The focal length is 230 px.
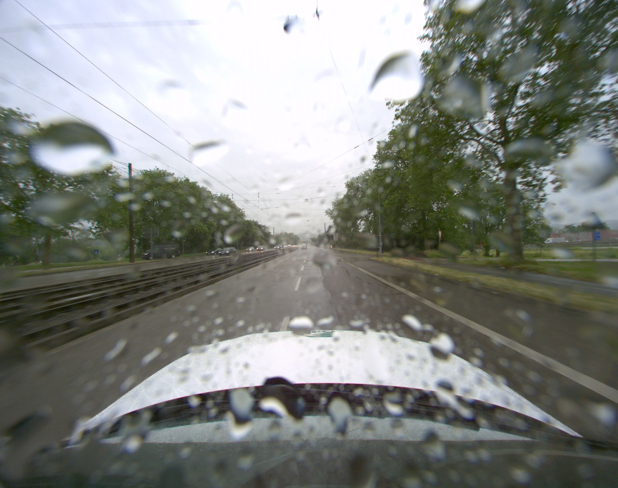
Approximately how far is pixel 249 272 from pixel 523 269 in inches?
537

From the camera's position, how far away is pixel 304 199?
3456 cm

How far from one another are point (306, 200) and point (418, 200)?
62.3 ft

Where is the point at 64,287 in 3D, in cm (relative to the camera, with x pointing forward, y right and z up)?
(967, -1041, -183)

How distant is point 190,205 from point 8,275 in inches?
1307

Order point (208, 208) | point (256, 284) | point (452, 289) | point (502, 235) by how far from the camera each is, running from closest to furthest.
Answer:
point (452, 289)
point (256, 284)
point (208, 208)
point (502, 235)

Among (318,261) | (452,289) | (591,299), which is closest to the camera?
(591,299)

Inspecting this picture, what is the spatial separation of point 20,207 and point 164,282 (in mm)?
20980

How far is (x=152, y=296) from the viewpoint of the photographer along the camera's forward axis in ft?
24.1

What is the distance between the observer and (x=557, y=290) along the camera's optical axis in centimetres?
604

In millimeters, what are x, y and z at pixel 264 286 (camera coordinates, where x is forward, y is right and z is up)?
(8435, -1791, -1565)

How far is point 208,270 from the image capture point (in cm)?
1484

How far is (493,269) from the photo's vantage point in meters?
11.4

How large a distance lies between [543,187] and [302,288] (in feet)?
53.3

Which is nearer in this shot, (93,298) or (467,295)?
(467,295)

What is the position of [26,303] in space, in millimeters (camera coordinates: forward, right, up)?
(6558, -8128, -1700)

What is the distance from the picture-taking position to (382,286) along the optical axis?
8053 millimetres

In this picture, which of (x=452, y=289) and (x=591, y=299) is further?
(x=452, y=289)

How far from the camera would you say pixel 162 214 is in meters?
43.0

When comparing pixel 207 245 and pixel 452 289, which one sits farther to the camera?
pixel 207 245

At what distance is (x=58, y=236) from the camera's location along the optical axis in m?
22.9

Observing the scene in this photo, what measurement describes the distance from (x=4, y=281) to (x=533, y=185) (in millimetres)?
30886

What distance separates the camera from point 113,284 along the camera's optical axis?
35.9 feet
